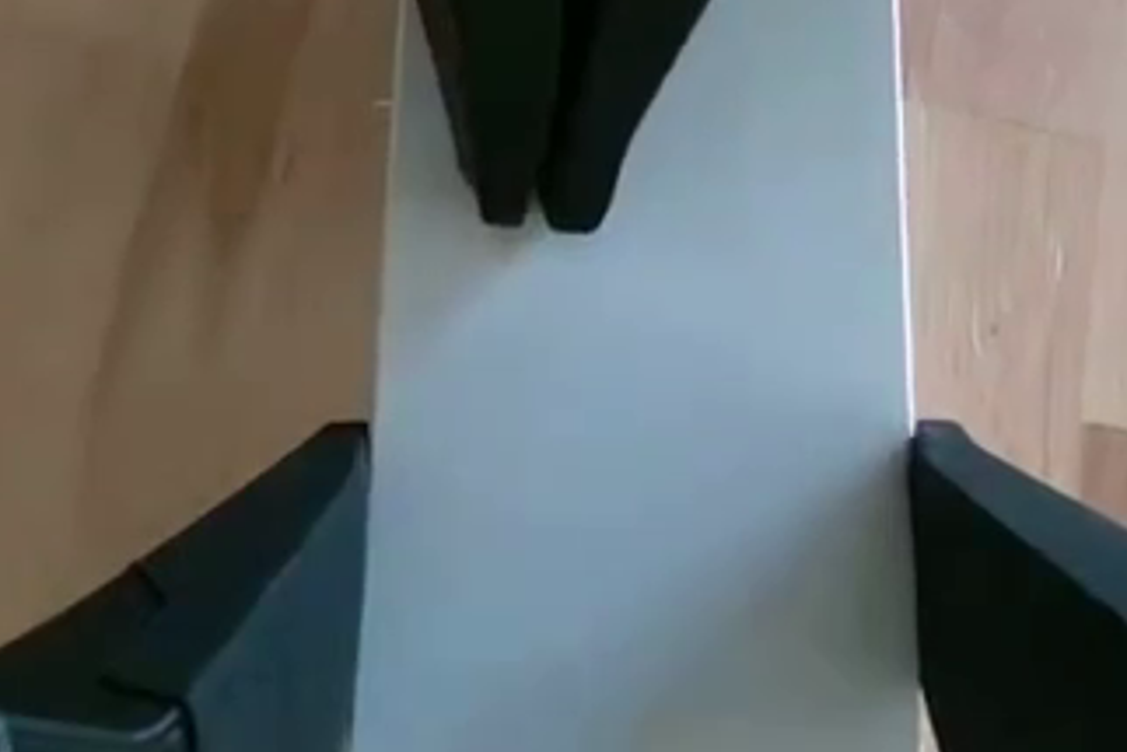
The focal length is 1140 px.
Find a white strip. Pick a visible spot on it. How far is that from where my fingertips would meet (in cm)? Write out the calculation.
Where the fingertips would meet: pixel (639, 480), depth: about 10.9 cm
White strip: pixel (638, 718), depth: about 8.6 cm
Ahead = object depth - fingertip depth = 8.6 - 10.9 = -2.3 cm
Right of the fingertips: about -0.2 cm
Down from the fingertips: about 1.4 cm
Straight-line distance = sqrt(ahead^2 + right^2 + down^2) = sqrt((-2.3)^2 + (-0.2)^2 + 1.4^2) = 2.7 cm
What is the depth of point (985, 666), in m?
0.083
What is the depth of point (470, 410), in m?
0.094
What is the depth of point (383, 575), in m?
0.090
